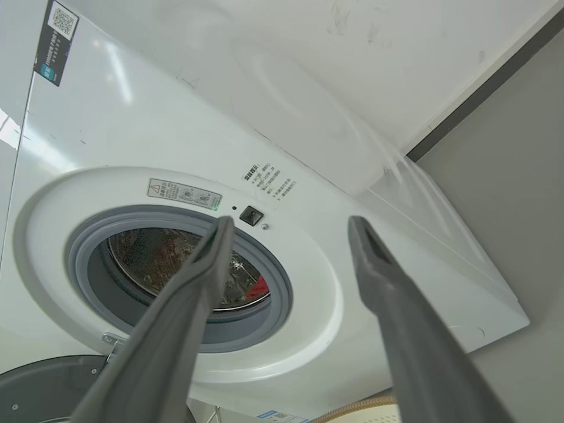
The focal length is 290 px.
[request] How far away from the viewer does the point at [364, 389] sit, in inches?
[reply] The camera is 23.0 in from the point at [364, 389].
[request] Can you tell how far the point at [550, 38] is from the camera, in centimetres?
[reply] Estimated at 67.7 cm.
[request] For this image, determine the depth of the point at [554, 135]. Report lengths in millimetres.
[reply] 565 mm, roughly.
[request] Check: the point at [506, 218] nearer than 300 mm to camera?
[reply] no
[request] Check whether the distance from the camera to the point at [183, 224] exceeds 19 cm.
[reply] yes
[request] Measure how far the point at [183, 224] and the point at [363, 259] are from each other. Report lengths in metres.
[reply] They're about 0.309 m apart.
